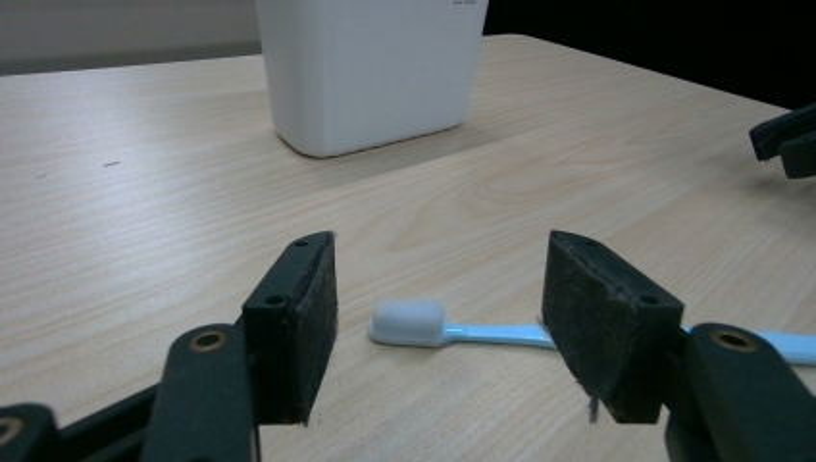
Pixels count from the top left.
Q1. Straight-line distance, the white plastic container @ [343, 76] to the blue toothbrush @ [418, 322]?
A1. Estimated: 15.6 cm.

